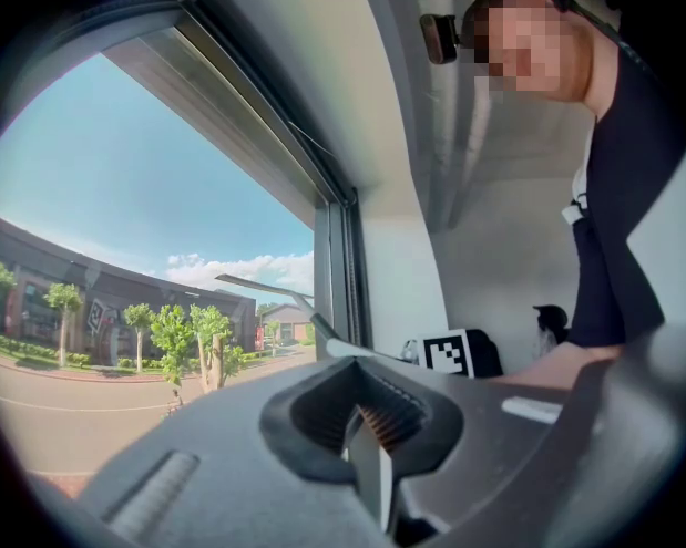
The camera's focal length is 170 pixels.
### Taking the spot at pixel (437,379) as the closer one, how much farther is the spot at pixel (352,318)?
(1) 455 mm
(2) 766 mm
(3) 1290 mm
1

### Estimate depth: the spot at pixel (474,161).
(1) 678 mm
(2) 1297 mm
1

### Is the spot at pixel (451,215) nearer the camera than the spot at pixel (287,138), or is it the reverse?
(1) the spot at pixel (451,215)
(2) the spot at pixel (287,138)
2

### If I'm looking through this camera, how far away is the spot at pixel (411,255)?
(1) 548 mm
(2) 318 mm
1

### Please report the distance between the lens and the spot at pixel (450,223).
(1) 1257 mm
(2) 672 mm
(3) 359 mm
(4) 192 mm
1

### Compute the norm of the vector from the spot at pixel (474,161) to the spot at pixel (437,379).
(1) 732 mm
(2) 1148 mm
2

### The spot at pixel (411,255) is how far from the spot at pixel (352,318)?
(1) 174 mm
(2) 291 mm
2

